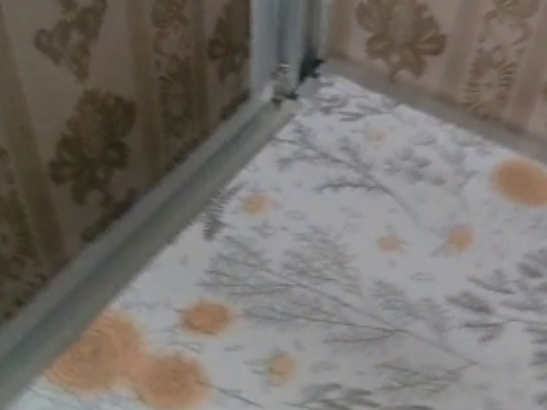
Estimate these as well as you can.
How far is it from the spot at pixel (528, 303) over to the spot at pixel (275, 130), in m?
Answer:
About 0.191 m.
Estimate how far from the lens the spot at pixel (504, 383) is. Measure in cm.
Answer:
About 36.3 cm.
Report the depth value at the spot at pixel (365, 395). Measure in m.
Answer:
About 0.358 m.
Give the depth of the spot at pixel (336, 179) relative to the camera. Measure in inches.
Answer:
About 18.1 in.
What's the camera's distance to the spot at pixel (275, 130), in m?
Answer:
About 0.488 m.
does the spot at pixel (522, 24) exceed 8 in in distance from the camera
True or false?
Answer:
True.
